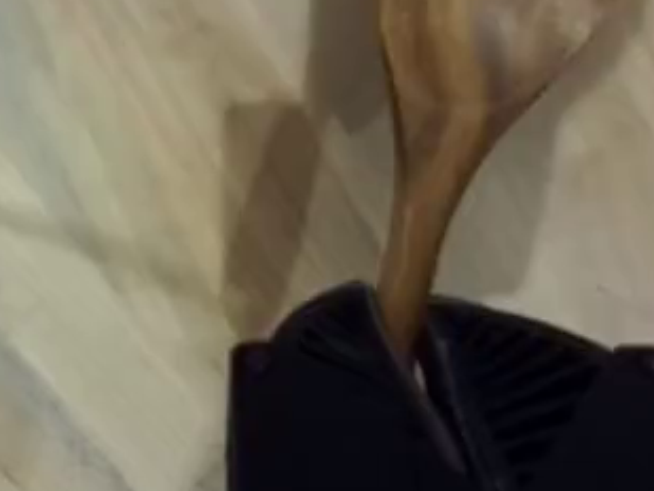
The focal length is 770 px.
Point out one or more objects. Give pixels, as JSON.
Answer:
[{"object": "brown wooden spoon", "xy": [477, 34]}]

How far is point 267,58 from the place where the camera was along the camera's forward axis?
0.815 ft

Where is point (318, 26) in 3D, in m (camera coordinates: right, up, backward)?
(-0.003, 0.069, -0.246)

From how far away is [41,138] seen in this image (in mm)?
250

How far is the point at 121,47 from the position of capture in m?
0.242

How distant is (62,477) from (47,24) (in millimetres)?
181

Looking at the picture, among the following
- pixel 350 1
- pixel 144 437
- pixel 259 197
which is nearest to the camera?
pixel 350 1

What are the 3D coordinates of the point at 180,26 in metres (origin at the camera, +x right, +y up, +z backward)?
(-0.046, 0.069, -0.242)

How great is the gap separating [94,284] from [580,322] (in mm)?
178

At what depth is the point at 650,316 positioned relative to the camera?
0.298 metres

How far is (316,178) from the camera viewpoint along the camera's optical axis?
0.266 m

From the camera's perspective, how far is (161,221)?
0.873 feet

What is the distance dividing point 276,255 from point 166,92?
69mm

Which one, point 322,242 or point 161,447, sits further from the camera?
point 161,447

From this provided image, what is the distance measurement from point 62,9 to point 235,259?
0.102m

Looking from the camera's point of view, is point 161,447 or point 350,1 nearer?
point 350,1

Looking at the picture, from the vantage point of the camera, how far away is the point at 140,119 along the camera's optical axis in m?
0.252

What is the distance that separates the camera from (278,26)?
24.5cm
